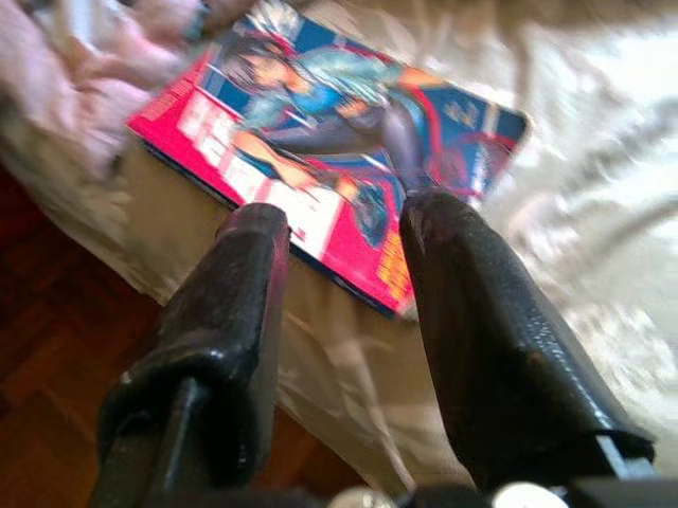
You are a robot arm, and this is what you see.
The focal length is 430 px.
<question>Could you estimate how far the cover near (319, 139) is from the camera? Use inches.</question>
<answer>10.1 in</answer>
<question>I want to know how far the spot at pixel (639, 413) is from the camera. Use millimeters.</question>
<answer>203 mm</answer>
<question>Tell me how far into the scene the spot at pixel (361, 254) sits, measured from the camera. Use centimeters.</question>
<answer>22.3 cm</answer>
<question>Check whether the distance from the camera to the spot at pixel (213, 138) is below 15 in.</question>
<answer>yes</answer>
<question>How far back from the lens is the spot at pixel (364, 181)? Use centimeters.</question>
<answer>24.3 cm</answer>
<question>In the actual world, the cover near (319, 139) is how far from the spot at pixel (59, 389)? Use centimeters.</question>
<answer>67.2 cm</answer>
